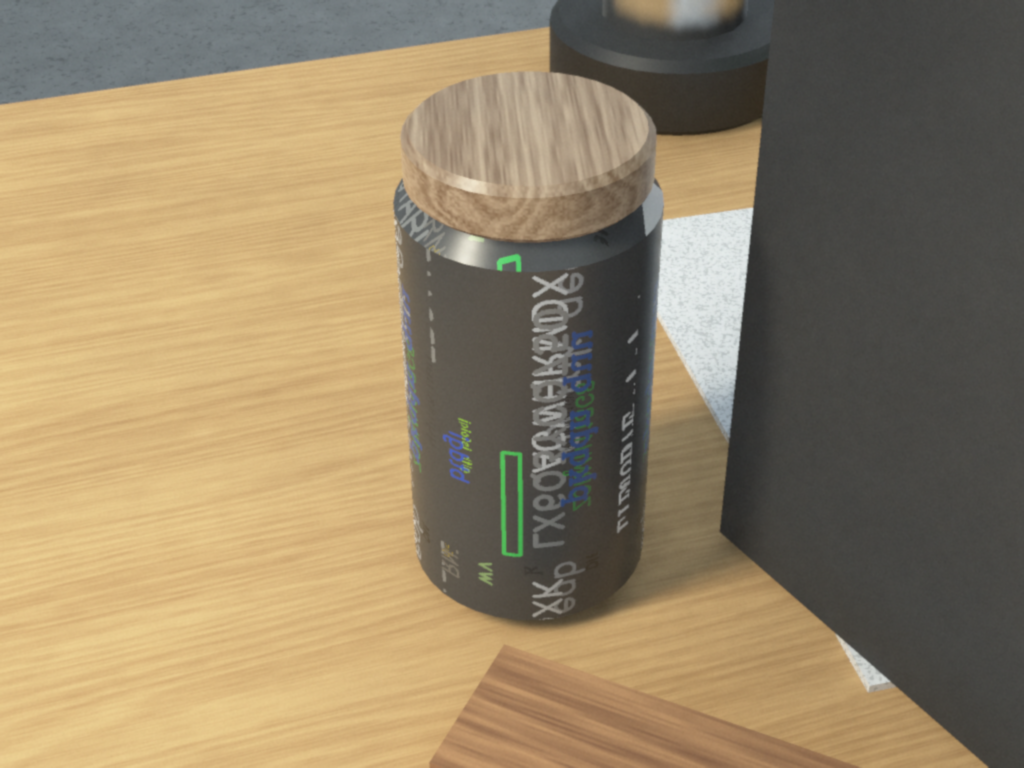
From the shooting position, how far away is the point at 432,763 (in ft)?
1.163

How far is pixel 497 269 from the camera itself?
1.147ft

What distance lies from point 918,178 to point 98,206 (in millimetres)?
378

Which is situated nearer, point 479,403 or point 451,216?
point 451,216

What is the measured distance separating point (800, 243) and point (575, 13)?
0.325 metres

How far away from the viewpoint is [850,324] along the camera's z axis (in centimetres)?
36.7

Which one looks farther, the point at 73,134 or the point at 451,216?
the point at 73,134

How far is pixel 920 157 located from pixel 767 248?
63 mm

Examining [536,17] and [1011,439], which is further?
[536,17]

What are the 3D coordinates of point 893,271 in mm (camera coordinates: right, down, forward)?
(87, -26, 347)

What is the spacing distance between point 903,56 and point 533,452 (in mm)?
131

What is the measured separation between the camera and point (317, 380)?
516 mm

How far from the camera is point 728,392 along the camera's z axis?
1.656 ft

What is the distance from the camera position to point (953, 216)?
326mm

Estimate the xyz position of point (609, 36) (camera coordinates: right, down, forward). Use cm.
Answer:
(4.2, -14.9, 64.9)

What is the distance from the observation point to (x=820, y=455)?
396mm

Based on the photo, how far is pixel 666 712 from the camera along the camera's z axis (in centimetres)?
36.6

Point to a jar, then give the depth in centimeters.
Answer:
(528, 337), 36.0 centimeters
